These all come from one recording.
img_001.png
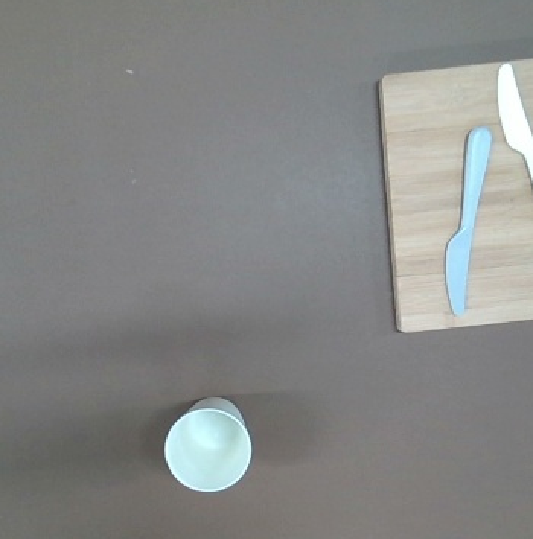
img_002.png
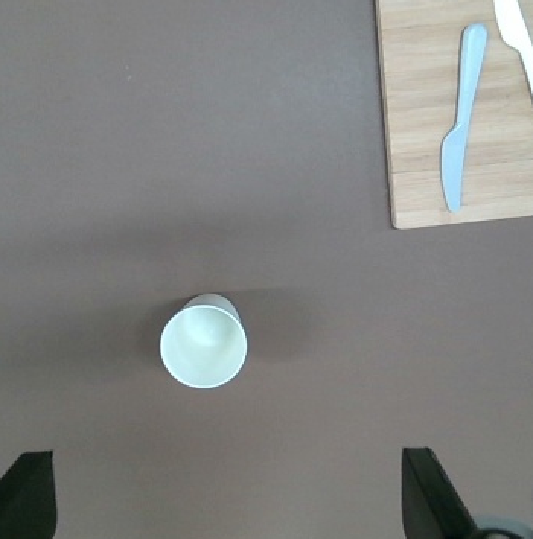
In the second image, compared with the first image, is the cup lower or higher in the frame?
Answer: higher
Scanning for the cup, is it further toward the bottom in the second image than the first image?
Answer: no
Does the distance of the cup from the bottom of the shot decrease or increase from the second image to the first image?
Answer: decrease
